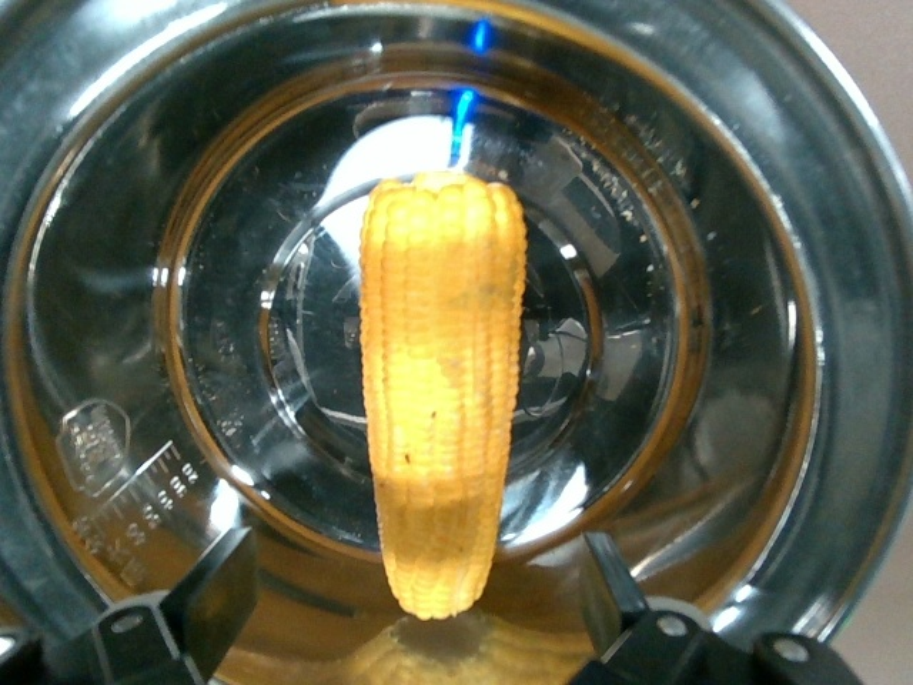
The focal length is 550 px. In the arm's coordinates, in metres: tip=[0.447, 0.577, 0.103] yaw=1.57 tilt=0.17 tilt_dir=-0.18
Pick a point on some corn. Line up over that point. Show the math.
Corn: at (440, 444)
Spot straight below the gripper: (426, 521)
Gap right in the image: about 0.005 m
Gap up in the image: about 0.028 m
Image right, in the arm's axes = (cos(yaw), sin(yaw)) = (cos(1.57), sin(1.57)) = (0.001, 1.000)
Image up, in the arm's axes = (-sin(yaw), cos(yaw)) = (-1.000, 0.001)
Move = gap right * image right + gap up * image up = 0.005 * (0.001, 1.000) + 0.028 * (-1.000, 0.001) = (-0.028, 0.005) m
Target = tip + move = (0.447, 0.577) + (-0.028, 0.005) = (0.419, 0.582) m
Distance to move = sqrt((-0.028)^2 + 0.005^2) = 0.028 m
Lined up before the move (within 0.02 m)? 0.028 >= 0.02, so no
